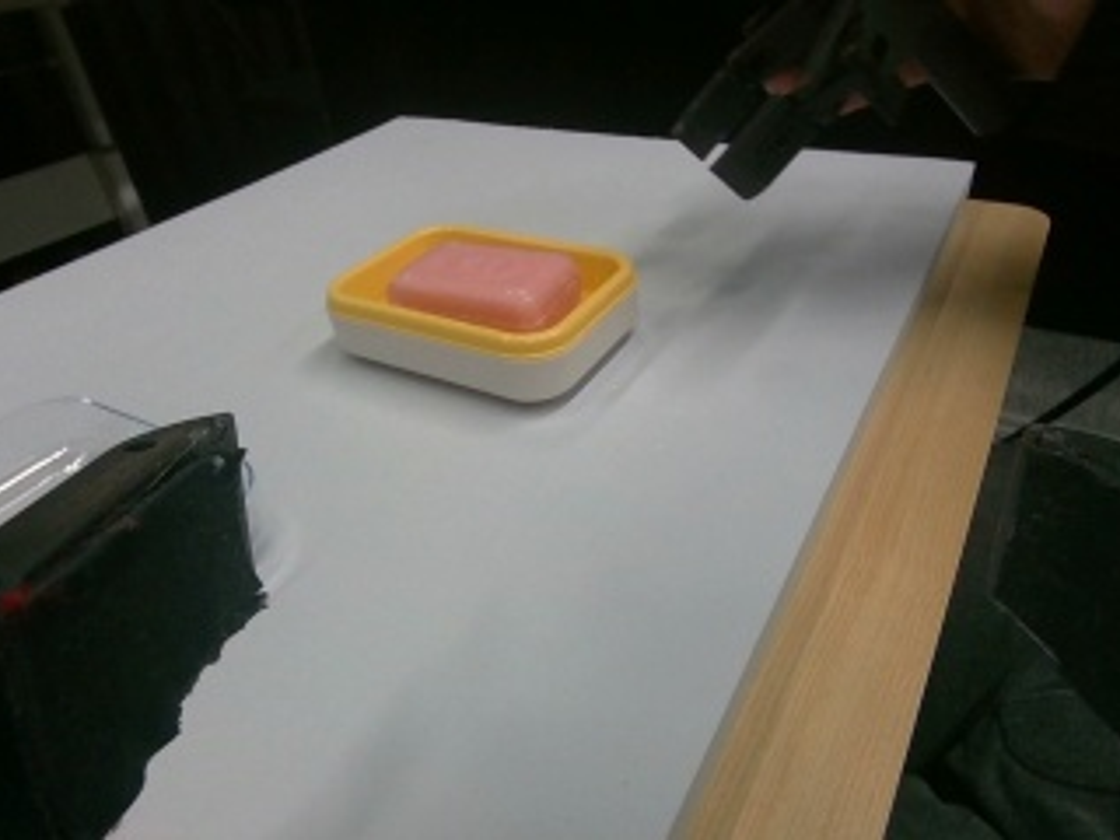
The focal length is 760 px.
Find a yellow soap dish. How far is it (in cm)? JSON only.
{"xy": [519, 365], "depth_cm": 30.6}
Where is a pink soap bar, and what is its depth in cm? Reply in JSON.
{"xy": [502, 288], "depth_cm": 32.4}
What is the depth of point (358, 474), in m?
0.296
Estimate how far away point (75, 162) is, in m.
1.654
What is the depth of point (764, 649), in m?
0.227
